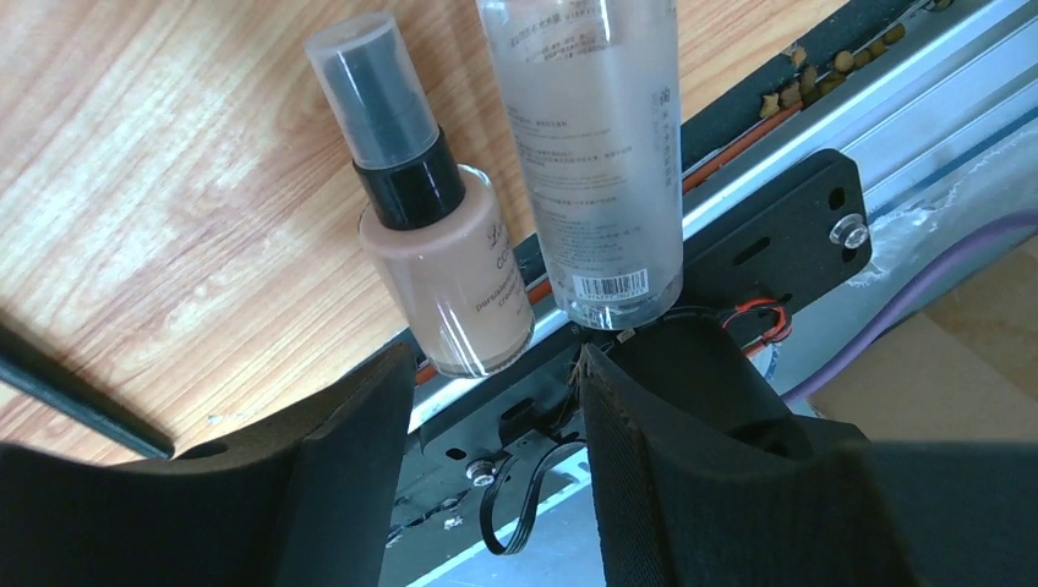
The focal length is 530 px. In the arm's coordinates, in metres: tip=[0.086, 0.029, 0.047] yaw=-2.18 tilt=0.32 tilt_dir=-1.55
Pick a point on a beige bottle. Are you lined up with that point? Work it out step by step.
Beige bottle: pixel (447, 263)
Going straight down, the gripper lands at: (490, 351)
Gap right in the image ≈ -0.010 m
Gap up in the image ≈ 0.034 m
Image right, in the arm's axes = (cos(yaw), sin(yaw)) = (cos(-2.18), sin(-2.18)) = (-0.572, -0.820)
Image up, in the arm's axes = (-sin(yaw), cos(yaw)) = (0.820, -0.572)
Move = gap right · image right + gap up · image up = -0.010 · (-0.572, -0.820) + 0.034 · (0.820, -0.572) = (0.034, -0.011) m
New position = tip + move = (0.086, 0.029) + (0.034, -0.011) = (0.120, 0.018) m
Length of the move = √(0.034² + (-0.011)²) = 0.036 m
Lined up (within 0.02 m)? 0.036 ≥ 0.02, so no
